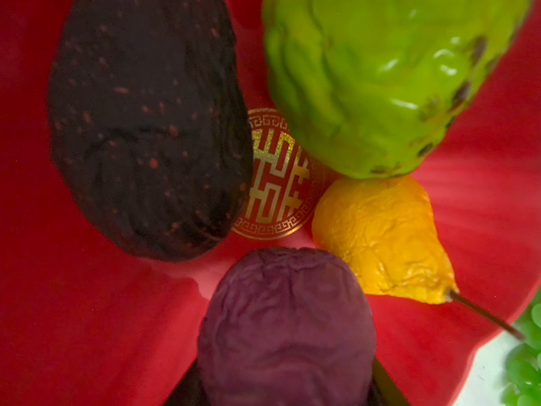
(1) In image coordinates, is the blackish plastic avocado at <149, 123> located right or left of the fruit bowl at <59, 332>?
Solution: right
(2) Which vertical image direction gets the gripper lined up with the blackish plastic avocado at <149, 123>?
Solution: up
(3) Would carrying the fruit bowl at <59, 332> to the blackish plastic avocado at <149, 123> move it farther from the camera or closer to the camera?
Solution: closer
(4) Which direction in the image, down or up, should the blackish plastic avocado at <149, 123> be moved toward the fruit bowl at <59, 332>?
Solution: down
